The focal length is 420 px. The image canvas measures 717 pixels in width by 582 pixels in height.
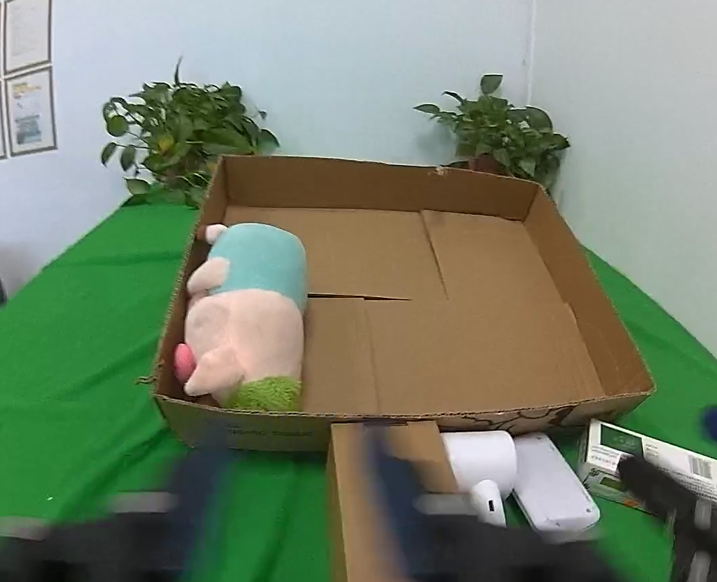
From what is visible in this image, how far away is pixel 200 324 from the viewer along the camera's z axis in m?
0.300

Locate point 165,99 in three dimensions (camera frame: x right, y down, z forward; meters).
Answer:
(-0.509, -0.535, 0.979)

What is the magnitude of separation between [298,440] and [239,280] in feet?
0.436

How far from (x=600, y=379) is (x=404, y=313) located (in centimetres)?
23.5

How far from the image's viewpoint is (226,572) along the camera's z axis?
223 mm

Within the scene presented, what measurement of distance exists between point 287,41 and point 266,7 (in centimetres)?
13.3

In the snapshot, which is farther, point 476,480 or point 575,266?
point 575,266

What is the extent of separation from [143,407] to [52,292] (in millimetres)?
318

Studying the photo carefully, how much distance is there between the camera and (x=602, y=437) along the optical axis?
0.318 metres

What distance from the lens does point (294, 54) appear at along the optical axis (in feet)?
3.646

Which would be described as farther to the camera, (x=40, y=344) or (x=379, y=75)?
(x=379, y=75)

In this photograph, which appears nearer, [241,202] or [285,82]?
[241,202]

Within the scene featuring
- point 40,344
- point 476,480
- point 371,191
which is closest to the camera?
point 476,480

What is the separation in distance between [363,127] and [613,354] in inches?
41.13

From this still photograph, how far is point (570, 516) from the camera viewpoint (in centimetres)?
25.8

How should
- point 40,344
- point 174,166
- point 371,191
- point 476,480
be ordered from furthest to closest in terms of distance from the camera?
point 174,166
point 371,191
point 40,344
point 476,480

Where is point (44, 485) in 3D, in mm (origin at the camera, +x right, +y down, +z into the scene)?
(-247, 158, 241)

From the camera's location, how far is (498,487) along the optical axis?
10.75 inches

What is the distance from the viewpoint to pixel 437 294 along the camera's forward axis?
0.463 meters

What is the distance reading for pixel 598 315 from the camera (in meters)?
0.425

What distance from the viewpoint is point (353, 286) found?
45.4 centimetres

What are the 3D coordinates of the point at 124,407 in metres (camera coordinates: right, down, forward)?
(-0.217, 0.110, 0.339)

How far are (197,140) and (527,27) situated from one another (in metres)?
1.064
